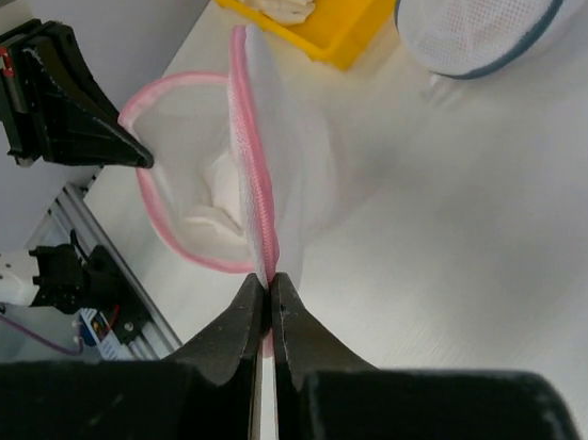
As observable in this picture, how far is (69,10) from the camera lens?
0.687 metres

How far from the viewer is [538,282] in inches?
15.79

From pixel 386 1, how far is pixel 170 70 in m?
0.422

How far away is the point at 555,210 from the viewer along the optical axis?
0.409 metres

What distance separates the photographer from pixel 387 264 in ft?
1.571

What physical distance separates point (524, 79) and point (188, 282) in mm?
504

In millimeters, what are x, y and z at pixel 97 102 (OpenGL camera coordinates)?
(-158, 94, -329)

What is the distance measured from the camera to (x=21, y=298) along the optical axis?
21.61 inches

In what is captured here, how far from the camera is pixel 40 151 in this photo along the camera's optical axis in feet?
1.087

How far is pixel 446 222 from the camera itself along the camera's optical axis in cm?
45.8

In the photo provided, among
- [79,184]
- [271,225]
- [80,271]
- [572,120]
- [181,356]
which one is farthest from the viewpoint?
[79,184]

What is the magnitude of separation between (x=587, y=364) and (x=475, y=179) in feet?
0.655

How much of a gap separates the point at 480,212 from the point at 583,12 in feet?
0.764

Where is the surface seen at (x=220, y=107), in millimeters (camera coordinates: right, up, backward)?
(-61, 93, -343)

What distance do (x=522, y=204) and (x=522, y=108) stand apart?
4.17 inches

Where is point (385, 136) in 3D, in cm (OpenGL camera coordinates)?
(11.3, 10.2, -52.0)

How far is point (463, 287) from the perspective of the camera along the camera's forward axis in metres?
0.432

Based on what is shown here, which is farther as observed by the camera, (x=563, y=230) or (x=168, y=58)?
(x=168, y=58)

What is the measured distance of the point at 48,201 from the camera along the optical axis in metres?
0.864

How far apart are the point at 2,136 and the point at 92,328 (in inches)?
15.23

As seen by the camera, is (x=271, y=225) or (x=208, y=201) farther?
(x=208, y=201)

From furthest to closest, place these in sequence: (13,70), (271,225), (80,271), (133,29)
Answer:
1. (133,29)
2. (80,271)
3. (13,70)
4. (271,225)

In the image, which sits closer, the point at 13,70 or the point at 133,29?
the point at 13,70
